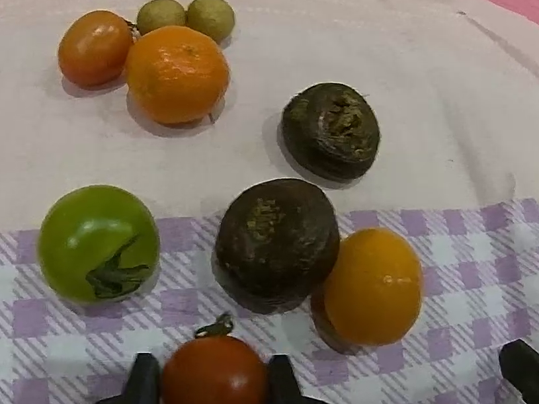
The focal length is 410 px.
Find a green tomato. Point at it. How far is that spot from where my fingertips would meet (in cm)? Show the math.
Where the fingertips would meet: at (213, 369), depth ~ 13.1 cm
Green tomato: at (99, 261), depth ~ 10.9 cm
Ahead = object depth - fingertip depth = 10.9 - 13.1 = -2.2 cm
Right of the fingertips ~ -3.1 cm
Down from the fingertips ~ -3.5 cm
Straight-line distance = sqrt(ahead**2 + right**2 + down**2) = sqrt((-2.2)**2 + (-3.1)**2 + (-3.5)**2) = 5.2 cm
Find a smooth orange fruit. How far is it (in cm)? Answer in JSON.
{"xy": [373, 287], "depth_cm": 11.8}
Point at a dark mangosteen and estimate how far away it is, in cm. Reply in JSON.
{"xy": [276, 244], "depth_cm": 12.4}
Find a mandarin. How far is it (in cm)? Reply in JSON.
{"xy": [177, 75], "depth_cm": 13.9}
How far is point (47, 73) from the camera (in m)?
0.166
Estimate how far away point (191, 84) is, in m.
0.141
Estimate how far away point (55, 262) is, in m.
0.108
